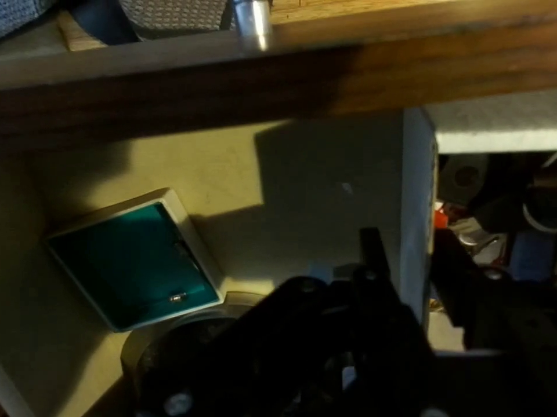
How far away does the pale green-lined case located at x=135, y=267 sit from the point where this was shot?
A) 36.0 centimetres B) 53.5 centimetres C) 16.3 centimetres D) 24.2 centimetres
D) 24.2 centimetres
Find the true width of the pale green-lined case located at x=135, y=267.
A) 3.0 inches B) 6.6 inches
A) 3.0 inches
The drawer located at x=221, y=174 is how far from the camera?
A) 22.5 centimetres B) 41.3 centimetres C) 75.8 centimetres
A) 22.5 centimetres
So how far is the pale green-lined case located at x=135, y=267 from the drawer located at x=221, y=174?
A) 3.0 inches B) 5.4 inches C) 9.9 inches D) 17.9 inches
A) 3.0 inches
